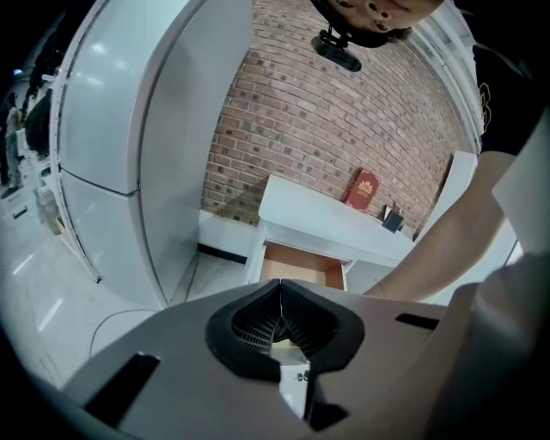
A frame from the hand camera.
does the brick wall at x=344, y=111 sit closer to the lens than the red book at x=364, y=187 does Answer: Yes
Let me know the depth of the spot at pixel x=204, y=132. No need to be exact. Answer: I'd say 50 cm.
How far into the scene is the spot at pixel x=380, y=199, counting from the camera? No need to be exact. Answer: The camera is 89 cm from the spot at pixel x=380, y=199.
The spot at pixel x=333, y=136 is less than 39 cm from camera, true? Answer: No
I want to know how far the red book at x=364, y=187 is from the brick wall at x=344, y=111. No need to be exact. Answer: 51 cm or so.
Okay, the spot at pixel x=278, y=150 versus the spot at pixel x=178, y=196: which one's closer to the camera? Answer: Closer: the spot at pixel x=178, y=196
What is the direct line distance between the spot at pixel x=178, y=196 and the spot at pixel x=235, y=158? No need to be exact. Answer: About 40 cm apart.
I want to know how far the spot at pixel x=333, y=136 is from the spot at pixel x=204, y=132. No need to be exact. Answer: Roughly 71 cm.
